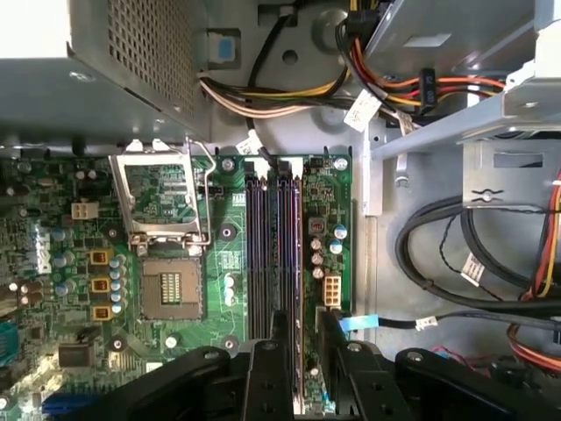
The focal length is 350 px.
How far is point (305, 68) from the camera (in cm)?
22.7
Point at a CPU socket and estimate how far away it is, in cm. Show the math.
Pixel: (170, 285)
Edges: (142, 289), (202, 289)
Size in pixels = 202 - 142 = 60 px
Actual size: about 3.9 cm
Distance from the camera = focal length * actual size / size in pixels = 350 * 3.9 / 60 = 22.8 cm
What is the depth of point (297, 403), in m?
0.221
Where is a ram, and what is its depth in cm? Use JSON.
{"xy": [298, 255], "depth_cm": 21.4}
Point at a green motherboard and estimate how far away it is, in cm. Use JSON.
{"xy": [52, 262], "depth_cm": 22.7}
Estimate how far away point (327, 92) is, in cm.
21.7
